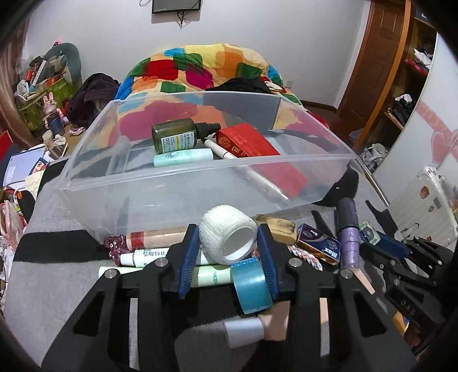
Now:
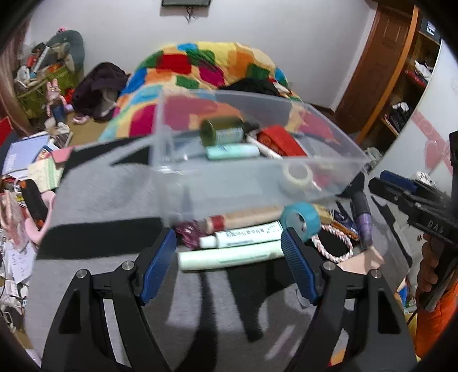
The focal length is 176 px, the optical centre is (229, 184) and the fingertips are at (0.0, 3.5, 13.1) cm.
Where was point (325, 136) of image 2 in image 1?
[308, 132]
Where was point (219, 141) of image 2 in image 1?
[165, 148]
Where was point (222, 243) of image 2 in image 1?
[138, 262]
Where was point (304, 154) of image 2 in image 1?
[276, 153]
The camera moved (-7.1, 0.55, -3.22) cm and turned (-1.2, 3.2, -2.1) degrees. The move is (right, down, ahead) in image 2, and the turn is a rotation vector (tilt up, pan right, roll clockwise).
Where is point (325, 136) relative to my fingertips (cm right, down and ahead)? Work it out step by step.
In image 1: (308, 132)
Lens distortion: too large to triangulate
Depth by eye ~ 25.3 cm
Right of the camera ~ 16.0 cm
Down from the camera ~ -7.9 cm
Offset = (right, down, depth) - fingertips = (16.0, -7.9, 25.3) - (0.0, 3.5, 13.1) = (16.0, -11.4, 12.2) cm
Would the fingertips close on that exact spot? no
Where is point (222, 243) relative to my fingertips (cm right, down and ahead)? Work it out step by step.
In image 1: (138, 262)
Lens distortion: too large to triangulate
Depth by eye ~ 14.1 cm
Right of the camera = (x - centre x) * depth / focal length = (222 - 229) * 14.1 / 176 = -0.6 cm
Down from the camera = (y - centre y) * depth / focal length = (243 - 184) * 14.1 / 176 = 4.7 cm
Offset = (right, down, depth) - fingertips = (-0.6, 4.7, 14.1) - (0.0, 3.5, 13.1) = (-0.6, 1.2, 1.0) cm
Would the fingertips close on that exact spot? maybe
